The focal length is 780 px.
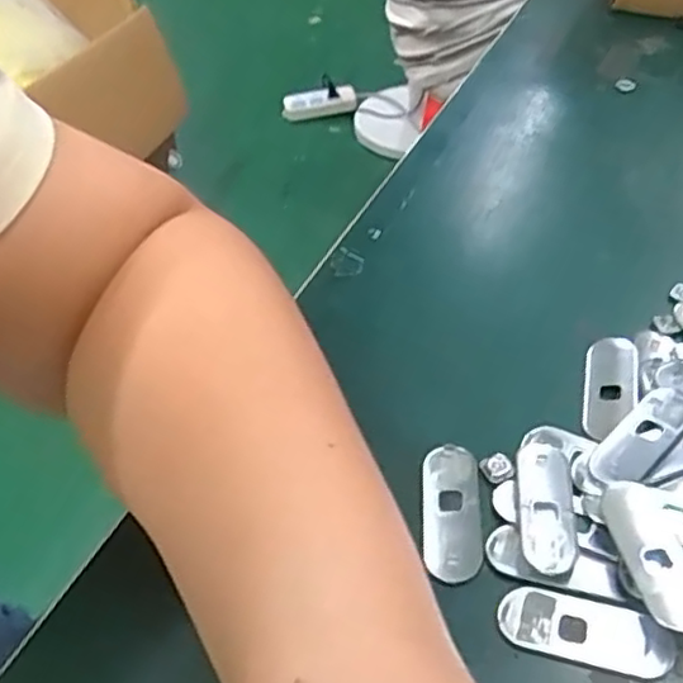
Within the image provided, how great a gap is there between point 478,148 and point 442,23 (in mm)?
510

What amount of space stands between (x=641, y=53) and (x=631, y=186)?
5.23 inches

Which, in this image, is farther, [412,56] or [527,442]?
[412,56]

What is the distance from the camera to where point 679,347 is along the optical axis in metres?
0.295

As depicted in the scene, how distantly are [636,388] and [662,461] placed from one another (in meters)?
0.034

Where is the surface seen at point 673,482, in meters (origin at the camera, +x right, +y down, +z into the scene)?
(0.112, 0.047, 0.253)

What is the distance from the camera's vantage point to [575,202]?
1.360 feet

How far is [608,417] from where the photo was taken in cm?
27.7

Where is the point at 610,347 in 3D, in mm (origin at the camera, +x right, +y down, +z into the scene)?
(107, 3, 300)

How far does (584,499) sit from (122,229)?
0.177 m

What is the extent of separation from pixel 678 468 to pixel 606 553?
0.138ft

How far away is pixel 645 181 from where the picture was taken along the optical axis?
378 mm

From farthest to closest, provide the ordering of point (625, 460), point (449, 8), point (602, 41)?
point (449, 8)
point (602, 41)
point (625, 460)

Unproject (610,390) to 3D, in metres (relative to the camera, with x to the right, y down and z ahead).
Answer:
(0.101, 0.019, 0.285)

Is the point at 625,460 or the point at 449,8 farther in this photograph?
the point at 449,8

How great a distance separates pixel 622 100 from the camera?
427 millimetres

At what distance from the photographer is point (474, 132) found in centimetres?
42.3

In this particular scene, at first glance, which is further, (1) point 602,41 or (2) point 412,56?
(2) point 412,56

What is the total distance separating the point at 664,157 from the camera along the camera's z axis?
0.375 metres

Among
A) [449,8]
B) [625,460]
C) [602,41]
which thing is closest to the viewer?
[625,460]

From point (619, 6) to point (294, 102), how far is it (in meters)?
1.244

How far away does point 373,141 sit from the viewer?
61.50 inches

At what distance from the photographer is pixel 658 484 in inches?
9.96
